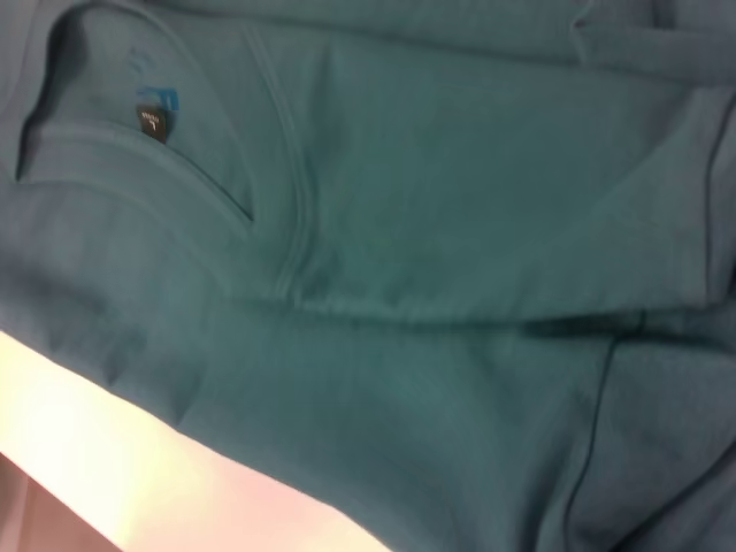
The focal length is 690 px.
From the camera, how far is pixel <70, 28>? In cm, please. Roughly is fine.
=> 36
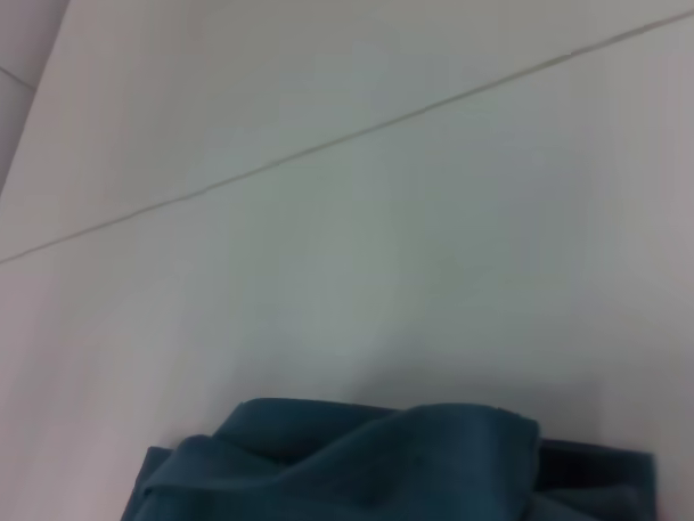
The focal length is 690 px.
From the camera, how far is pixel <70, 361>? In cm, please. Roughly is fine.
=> 47
